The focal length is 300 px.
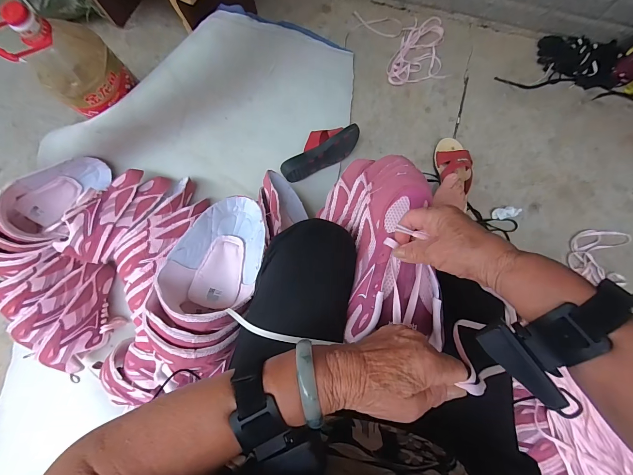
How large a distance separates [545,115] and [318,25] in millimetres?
694

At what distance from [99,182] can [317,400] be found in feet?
2.81

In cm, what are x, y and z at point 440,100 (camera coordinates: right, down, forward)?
(34.8, -38.7, 85.0)

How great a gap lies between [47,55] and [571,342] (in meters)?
0.90

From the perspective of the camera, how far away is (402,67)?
852mm

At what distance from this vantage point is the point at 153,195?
75.5 centimetres

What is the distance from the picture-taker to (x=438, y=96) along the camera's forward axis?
0.85 m

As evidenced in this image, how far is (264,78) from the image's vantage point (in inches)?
31.86

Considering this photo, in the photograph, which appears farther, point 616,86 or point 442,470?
point 616,86

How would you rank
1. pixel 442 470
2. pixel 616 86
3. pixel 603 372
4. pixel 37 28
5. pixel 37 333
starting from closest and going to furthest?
pixel 603 372 → pixel 442 470 → pixel 37 28 → pixel 37 333 → pixel 616 86

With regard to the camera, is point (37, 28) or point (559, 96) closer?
point (37, 28)

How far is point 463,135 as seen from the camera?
835mm

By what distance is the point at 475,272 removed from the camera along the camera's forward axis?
259mm

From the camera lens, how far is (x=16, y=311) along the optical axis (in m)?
0.67

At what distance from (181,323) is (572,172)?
999 millimetres

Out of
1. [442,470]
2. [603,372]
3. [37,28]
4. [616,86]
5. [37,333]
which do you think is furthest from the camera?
[616,86]

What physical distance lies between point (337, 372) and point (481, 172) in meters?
0.78

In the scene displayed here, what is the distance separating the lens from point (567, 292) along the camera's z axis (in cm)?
21.4

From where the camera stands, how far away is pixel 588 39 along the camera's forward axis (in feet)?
2.62

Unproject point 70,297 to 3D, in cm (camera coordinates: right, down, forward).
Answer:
(-57.3, 14.1, 70.4)

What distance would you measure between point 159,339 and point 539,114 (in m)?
1.05

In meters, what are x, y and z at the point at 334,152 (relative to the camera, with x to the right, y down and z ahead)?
(0.047, -0.221, 0.789)

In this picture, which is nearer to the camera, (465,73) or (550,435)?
(550,435)
